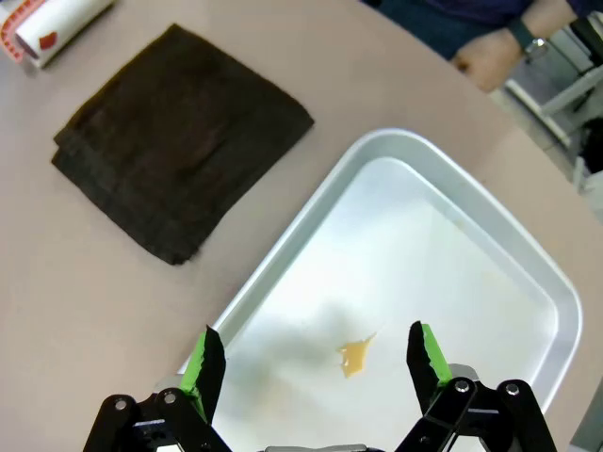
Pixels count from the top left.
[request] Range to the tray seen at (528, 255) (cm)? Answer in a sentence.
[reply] Judging by eye, the tray seen at (528, 255) is 27.4 centimetres from the camera.
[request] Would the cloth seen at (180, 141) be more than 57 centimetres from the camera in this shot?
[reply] nope
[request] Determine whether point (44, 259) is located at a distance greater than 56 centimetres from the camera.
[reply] nope
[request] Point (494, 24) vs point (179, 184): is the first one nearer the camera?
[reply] nope
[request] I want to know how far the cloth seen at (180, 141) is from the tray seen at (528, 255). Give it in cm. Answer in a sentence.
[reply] Going straight from the cloth seen at (180, 141) to the tray seen at (528, 255) covers 32.2 centimetres.
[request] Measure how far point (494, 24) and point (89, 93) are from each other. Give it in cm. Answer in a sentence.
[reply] The Euclidean distance from point (494, 24) to point (89, 93) measures 49.9 centimetres.
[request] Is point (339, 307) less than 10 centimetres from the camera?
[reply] nope
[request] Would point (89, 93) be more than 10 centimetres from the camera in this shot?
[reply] yep
